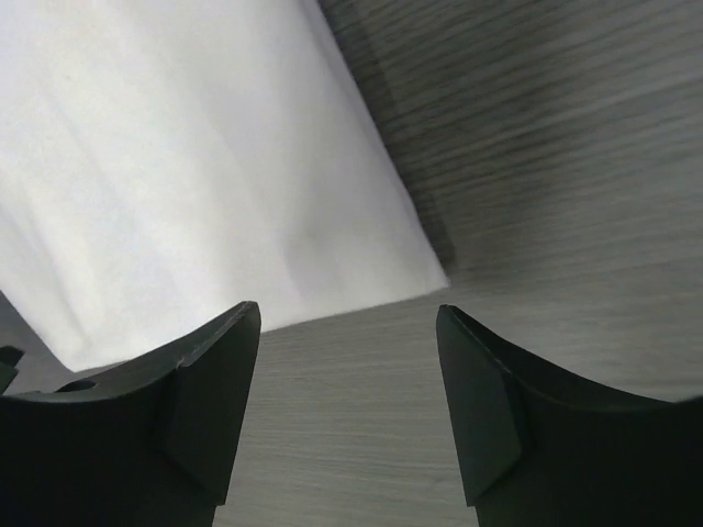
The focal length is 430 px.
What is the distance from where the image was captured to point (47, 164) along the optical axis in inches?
7.94

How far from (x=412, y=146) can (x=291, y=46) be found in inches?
2.02

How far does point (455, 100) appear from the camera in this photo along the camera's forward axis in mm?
130

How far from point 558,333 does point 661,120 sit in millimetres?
77

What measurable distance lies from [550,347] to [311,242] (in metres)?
0.101

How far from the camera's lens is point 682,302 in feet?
0.442

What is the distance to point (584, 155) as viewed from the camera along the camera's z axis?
0.125m

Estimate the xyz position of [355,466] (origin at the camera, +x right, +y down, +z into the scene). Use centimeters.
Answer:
(0.1, 11.8, 24.8)

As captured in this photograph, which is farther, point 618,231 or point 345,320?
point 345,320

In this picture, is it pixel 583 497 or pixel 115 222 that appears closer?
pixel 583 497

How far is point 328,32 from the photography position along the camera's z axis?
13.4 centimetres

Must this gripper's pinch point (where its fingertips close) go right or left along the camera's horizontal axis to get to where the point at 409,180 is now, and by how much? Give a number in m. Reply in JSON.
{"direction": "right", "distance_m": 0.022}

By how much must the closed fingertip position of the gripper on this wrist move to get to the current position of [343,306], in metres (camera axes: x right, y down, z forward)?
(-0.002, 0.001, 0.038)

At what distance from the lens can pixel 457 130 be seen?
13.5 cm

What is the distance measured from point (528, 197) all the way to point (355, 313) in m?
0.087

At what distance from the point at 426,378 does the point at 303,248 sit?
0.261 ft

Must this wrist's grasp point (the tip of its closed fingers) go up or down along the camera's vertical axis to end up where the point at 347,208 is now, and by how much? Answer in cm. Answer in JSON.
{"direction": "up", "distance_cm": 3.9}

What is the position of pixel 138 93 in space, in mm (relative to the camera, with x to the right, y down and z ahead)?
(-83, -66, 165)

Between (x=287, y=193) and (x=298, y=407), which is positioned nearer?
(x=287, y=193)

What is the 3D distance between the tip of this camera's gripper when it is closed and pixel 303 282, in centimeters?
4.2

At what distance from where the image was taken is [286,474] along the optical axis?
0.282 m

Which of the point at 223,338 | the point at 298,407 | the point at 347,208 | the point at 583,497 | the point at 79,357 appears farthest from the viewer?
the point at 79,357

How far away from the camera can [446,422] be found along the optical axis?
0.201 metres

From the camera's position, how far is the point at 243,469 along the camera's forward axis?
30.1 cm

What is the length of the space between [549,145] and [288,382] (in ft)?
0.563

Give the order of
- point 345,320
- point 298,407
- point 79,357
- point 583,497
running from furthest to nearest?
point 79,357, point 298,407, point 345,320, point 583,497

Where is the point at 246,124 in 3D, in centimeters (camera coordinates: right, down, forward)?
(-3.9, -5.1, 15.8)
